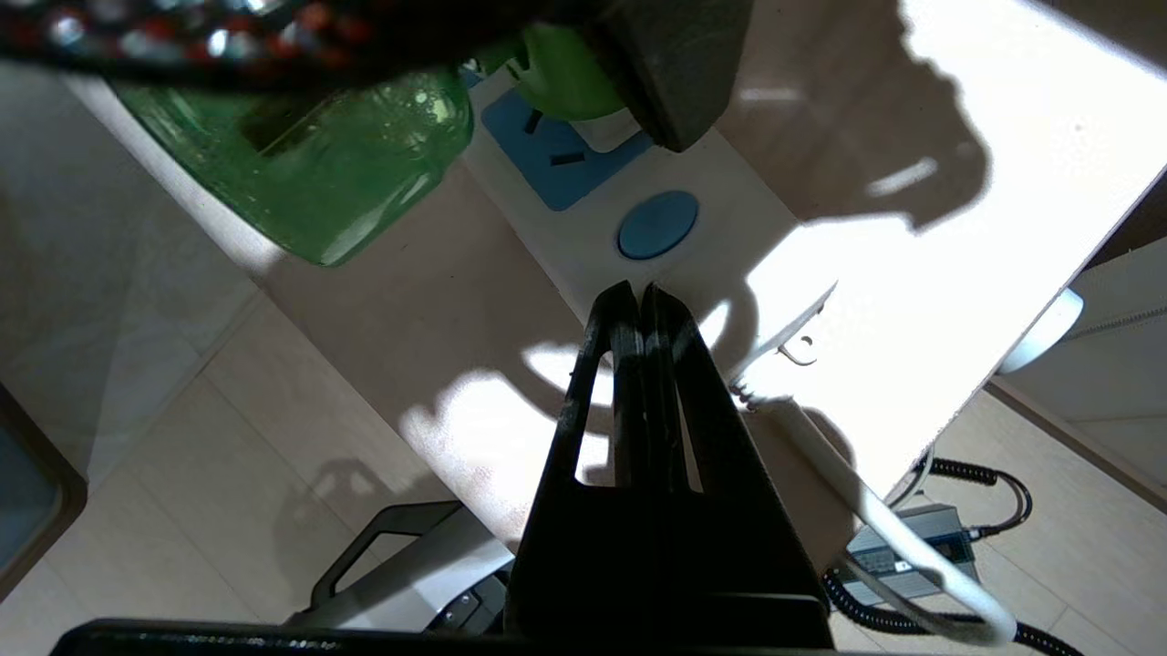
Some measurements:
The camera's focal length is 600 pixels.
**What's the spatial distance between the round blue button and the power strip?
[A] 2.9 cm [B] 1.5 cm**
B

**What's your best estimate of how long the round blue button is?**
2.1 cm

**Can the hand, opened 3 cm, get around the round blue button?
[A] No [B] Yes**
B

**What is the distance between the camera and the power strip?
[A] 13.2 cm [B] 8.8 cm**
A

